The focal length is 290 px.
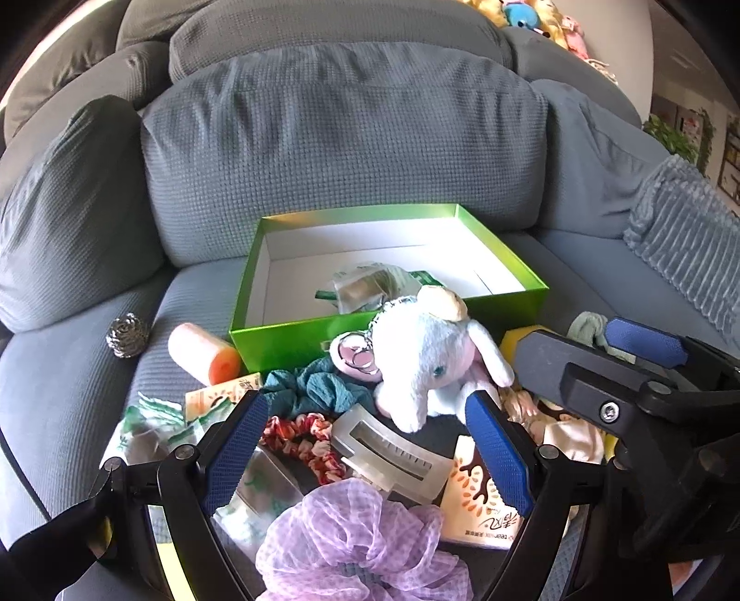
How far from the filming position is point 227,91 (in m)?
0.244

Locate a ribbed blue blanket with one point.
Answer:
(689, 241)

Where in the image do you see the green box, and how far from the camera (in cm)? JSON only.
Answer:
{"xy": [277, 342], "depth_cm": 20.1}

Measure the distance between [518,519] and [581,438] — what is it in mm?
74

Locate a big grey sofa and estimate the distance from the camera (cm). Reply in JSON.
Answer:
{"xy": [323, 153], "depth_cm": 30.2}

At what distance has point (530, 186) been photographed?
0.391 m

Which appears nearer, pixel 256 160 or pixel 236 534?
pixel 236 534

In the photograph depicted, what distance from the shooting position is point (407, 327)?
0.507 ft

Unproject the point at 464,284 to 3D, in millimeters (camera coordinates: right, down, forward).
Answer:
(120, -38, 336)

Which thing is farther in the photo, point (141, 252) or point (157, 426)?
point (141, 252)

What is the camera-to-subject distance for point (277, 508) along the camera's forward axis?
13.1 cm

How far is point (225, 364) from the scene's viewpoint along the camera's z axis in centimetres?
21.4

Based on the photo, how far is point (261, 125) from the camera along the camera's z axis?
272 millimetres

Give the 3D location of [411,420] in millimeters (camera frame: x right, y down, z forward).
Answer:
(25, 60, 153)

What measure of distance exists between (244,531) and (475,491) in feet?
0.466

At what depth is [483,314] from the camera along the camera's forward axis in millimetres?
226

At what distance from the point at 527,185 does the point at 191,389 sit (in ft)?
1.784

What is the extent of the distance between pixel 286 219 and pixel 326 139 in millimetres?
114

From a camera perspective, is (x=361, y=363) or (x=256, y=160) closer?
(x=361, y=363)

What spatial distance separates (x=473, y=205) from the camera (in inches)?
14.90
